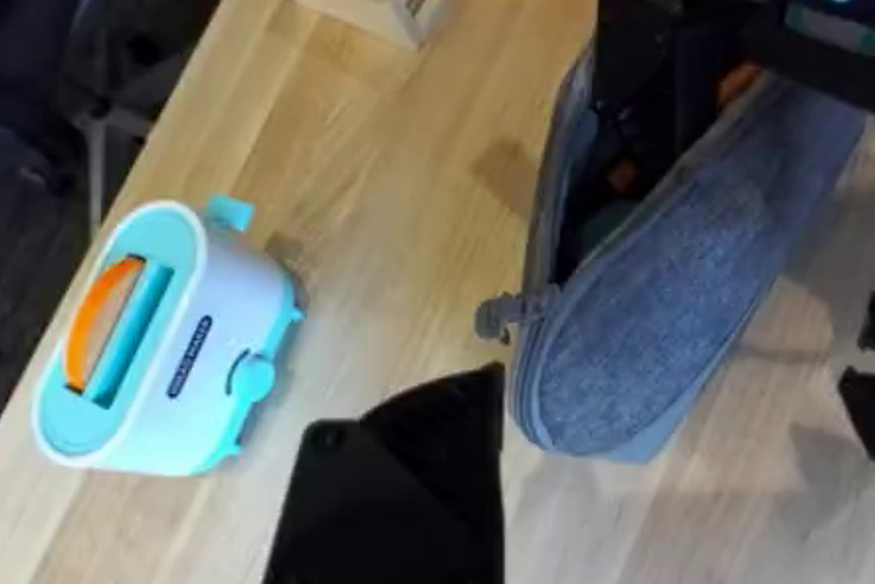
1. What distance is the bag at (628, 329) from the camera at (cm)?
Approx. 27.1 centimetres
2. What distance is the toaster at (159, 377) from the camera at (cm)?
Approx. 34.0 centimetres
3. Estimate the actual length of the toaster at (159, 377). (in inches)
Approx. 5.8 inches
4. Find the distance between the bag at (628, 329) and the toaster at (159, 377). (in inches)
Approx. 8.7 inches
